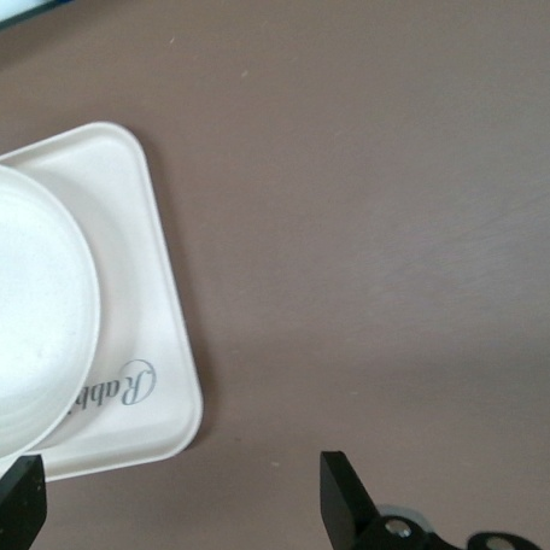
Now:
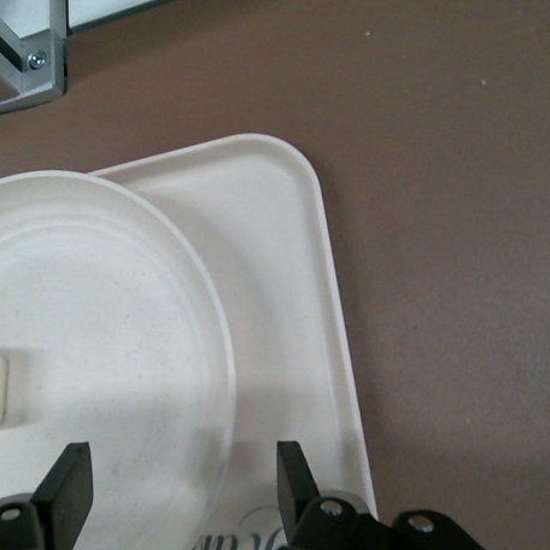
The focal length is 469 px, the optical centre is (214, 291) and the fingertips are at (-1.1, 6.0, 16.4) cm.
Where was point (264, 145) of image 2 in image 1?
[108, 130]
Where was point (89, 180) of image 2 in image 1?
out of view
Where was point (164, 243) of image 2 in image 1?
[49, 204]
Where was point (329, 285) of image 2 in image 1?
[155, 219]
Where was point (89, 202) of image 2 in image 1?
out of view
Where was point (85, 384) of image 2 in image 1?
[12, 303]
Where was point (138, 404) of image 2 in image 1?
[48, 311]
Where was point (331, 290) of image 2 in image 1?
[155, 222]
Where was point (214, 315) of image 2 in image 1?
[83, 251]
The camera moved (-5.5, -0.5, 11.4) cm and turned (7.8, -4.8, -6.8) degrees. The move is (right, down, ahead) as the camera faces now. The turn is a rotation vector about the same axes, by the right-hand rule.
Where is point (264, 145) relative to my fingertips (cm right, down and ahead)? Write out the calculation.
In image 1: (108, 130)
Lens distortion: small
Corrected for the turn = (108, 130) rotated by (-7.8, 4.8, 6.8) degrees = (167, 192)
Disparity in x = 167 - 264 = -97 px
Pixels from centre = 167 - 214 = -47 px
Depth = (focal length · move right - pixels from centre · move ahead) / disparity = (469 · (-5.5) - (-47) · 11.4) / (-97) = (-2579.5 - (-535.8)) / (-97) = -2043.7 / (-97) = 21.1 cm
Right of the camera = (x - centre x) · depth / focal length = (264 - 214) · 21.1 / 469 = 2.2 cm
Down from the camera = (y - centre y) · depth / focal length = (145 - 291) · 21.1 / 469 = -6.6 cm
Offset = (right, down, depth) - fingertips = (2.2, -6.6, 21.1) - (-1.1, 6.0, 16.4) = (3.3, -12.6, 4.7) cm
Between the fingers? no
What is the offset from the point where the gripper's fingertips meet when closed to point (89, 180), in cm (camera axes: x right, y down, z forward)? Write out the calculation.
In image 1: out of view, so can't triangulate
Depth ≈ 20.6 cm
Right of the camera = (x - centre x) · depth / focal length = (89 - 214) · 20.6 / 469 = -5.5 cm
Down from the camera = (y - centre y) · depth / focal length = (180 - 291) · 20.6 / 469 = -4.9 cm
Offset = (right, down, depth) - fingertips = (-5.5, -4.9, 20.6) - (-1.1, 6.0, 16.4) = (-4.4, -10.9, 4.2) cm
Between the fingers? no
